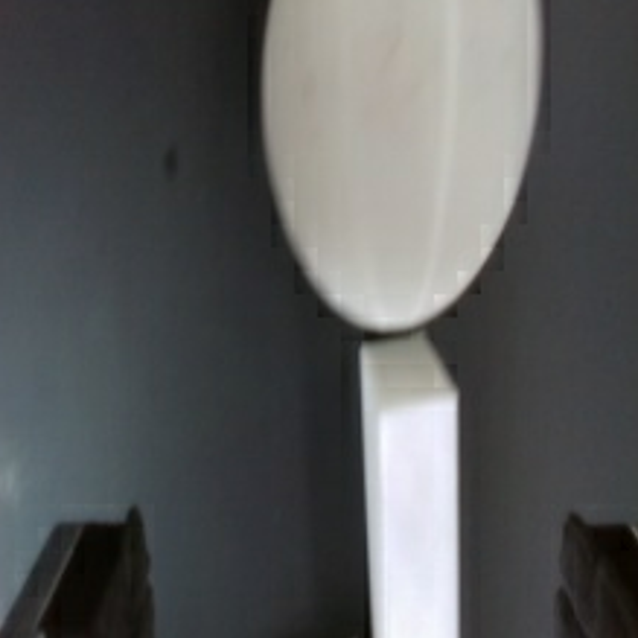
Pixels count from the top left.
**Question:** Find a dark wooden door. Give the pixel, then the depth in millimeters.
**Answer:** I'd need a view that shows the dark wooden door, and this one doesn't.

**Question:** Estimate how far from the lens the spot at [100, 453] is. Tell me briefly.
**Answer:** 148 mm from the camera.

